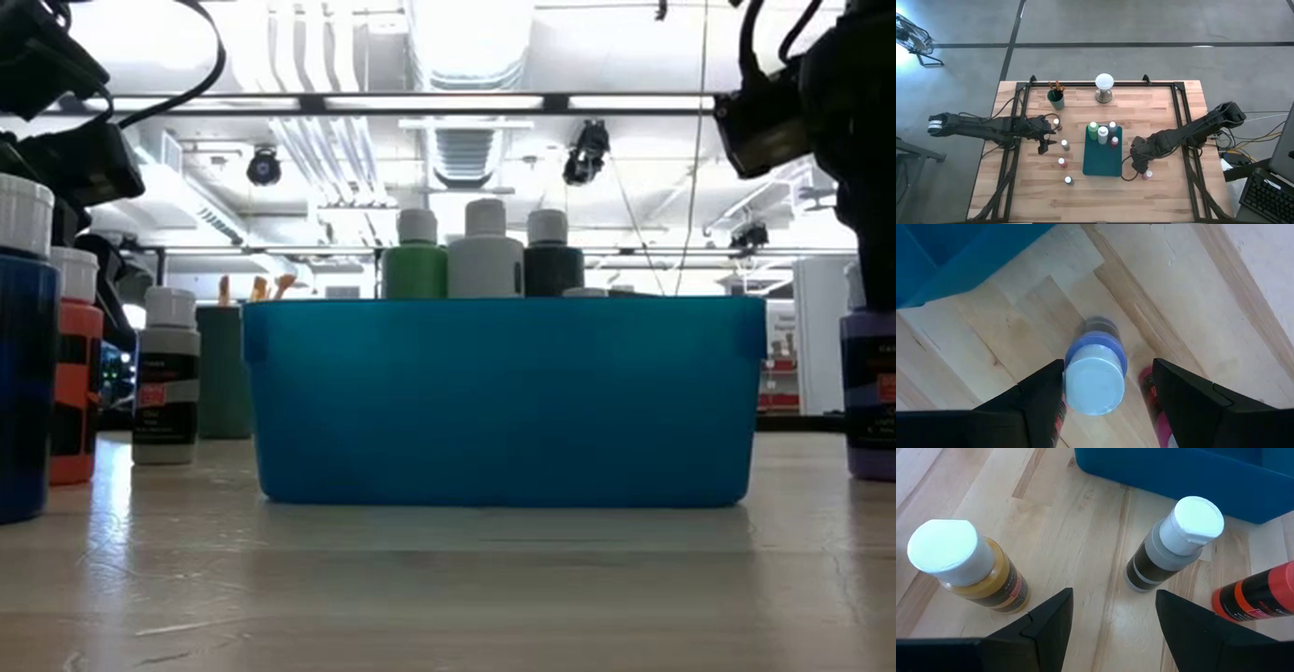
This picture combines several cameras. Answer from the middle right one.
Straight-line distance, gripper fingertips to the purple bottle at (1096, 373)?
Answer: 2.9 cm
